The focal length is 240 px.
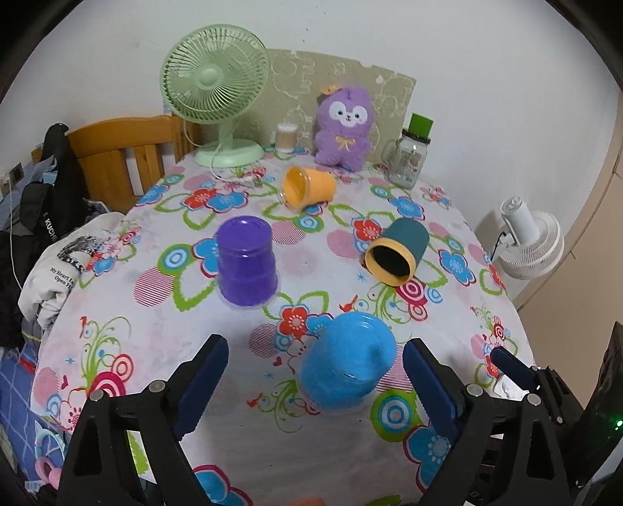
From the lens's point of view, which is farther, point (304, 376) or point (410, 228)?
point (410, 228)

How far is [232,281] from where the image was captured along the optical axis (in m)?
0.226

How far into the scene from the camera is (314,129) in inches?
22.45

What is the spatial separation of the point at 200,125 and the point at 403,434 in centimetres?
79.2

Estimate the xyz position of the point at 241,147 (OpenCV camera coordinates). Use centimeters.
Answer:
(-18.0, -30.8, 51.8)

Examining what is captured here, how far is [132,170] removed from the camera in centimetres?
59.9

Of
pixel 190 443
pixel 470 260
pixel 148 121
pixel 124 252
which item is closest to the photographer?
pixel 190 443

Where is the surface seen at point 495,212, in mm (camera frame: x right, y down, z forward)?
(714, -233, 719)

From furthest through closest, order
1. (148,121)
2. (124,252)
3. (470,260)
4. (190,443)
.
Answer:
(148,121) > (470,260) > (124,252) > (190,443)

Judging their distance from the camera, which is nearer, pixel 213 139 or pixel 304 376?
pixel 304 376

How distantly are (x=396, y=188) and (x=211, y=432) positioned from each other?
57.7cm

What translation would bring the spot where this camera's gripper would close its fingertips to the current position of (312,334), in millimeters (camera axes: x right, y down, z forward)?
(-2, 31, 113)

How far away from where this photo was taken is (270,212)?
1.234ft

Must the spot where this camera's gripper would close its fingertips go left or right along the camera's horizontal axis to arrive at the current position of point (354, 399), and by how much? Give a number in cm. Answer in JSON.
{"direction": "right", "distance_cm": 3.2}

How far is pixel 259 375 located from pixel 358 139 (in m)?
0.527

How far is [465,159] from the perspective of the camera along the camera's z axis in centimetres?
59.2

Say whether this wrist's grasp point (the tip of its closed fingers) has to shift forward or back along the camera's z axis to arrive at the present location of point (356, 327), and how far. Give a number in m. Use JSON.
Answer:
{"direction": "forward", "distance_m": 0.029}

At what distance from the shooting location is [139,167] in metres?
0.575

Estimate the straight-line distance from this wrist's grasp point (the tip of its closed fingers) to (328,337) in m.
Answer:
0.029

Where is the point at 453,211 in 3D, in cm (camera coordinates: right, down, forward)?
(35.0, -15.0, 51.5)

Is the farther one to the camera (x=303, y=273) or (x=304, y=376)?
(x=303, y=273)

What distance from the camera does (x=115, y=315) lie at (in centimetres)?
20.8

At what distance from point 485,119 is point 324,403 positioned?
32.85 inches

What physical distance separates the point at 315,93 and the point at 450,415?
2.196 feet

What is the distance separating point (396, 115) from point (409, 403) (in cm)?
66.0

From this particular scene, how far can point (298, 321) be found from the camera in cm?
25.2

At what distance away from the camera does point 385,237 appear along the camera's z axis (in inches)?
11.36
